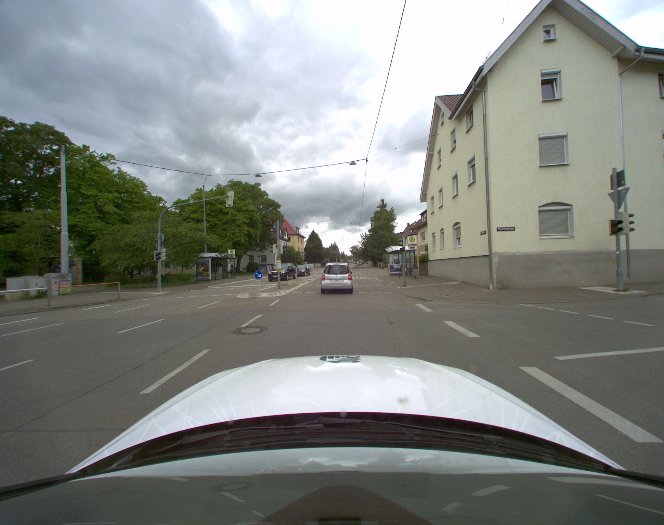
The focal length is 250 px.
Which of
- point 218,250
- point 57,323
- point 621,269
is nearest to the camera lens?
point 57,323

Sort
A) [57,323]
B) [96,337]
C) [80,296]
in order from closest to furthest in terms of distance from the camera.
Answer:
[96,337] → [57,323] → [80,296]

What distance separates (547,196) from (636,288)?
4682 mm

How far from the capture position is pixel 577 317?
642 cm

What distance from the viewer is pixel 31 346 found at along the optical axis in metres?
5.25

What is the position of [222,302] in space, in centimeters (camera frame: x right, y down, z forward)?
(-479, 173, 1040)

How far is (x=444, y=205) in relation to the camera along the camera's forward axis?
17.6 metres

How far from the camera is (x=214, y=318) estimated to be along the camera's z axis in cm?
727

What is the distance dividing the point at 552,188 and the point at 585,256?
3225 mm

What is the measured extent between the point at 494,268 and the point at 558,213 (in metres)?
3.72

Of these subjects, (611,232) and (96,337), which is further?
(611,232)

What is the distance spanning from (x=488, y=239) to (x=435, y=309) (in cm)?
566

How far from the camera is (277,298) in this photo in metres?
11.0

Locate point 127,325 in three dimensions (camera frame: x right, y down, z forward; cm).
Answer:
(-581, 177, 689)

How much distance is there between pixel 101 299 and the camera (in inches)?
552

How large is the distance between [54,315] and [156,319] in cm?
604

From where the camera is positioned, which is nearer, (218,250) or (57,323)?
(57,323)

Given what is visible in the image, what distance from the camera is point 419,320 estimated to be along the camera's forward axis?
6705 millimetres

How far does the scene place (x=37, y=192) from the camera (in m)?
23.4

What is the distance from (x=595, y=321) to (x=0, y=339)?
47.0 ft

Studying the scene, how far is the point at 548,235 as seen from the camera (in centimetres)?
1121

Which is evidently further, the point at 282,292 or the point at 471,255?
the point at 471,255

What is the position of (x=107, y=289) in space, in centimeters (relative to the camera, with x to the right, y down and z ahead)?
(-1703, 212, 1851)
